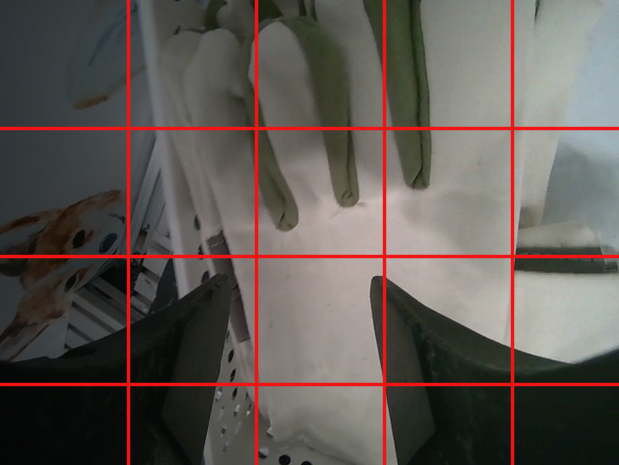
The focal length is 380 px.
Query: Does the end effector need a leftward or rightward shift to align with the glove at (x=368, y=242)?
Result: right
